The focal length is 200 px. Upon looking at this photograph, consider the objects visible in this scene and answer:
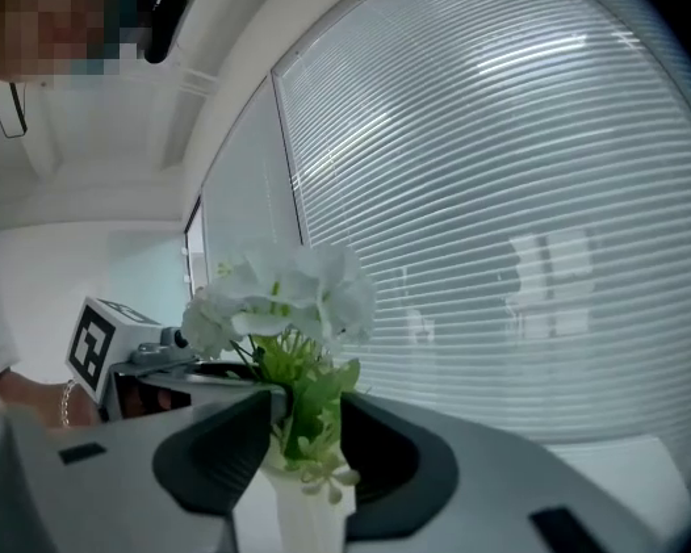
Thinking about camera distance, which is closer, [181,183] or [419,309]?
[419,309]

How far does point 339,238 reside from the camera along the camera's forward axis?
2.063 ft

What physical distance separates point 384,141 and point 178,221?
2779 mm

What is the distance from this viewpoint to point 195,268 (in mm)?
2110

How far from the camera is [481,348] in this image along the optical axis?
1.280 feet

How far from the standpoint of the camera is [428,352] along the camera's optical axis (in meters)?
0.46

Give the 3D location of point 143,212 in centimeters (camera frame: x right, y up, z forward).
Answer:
(-251.0, 91.3, 174.8)

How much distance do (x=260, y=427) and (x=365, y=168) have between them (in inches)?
25.04

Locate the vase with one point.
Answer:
[313, 528]

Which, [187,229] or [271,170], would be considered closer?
[271,170]

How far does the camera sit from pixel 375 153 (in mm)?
543

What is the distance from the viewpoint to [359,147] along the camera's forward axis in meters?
0.57

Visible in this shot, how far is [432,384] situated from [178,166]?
12.203 ft

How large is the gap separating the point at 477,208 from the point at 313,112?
710 mm

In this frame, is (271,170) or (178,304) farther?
(178,304)

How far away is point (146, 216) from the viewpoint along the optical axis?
1.77m

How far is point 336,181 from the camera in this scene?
0.63 m

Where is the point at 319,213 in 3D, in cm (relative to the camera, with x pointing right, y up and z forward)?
(-8.5, 22.0, 67.6)
